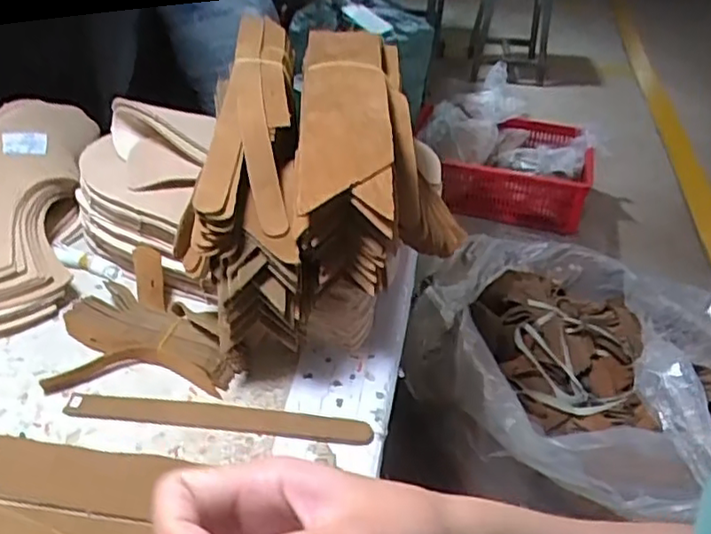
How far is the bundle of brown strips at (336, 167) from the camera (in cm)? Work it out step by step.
Endpoints: (368, 33), (368, 292)
Physical size ~ 18.0 cm
Size in the image = 292 - 33 = 259 px
Focal length ~ 660 px
Distance from the camera = focal length * physical size / size in the image = 660 * 18.0 / 259 = 45.9 cm
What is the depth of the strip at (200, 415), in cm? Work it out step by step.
Endpoints: (67, 401), (373, 432)
Physical size ~ 19.6 cm
Size in the image = sqrt((373 - 67)**2 + (432 - 401)**2) = 308 px
Distance from the camera = focal length * physical size / size in the image = 660 * 19.6 / 308 = 42.0 cm
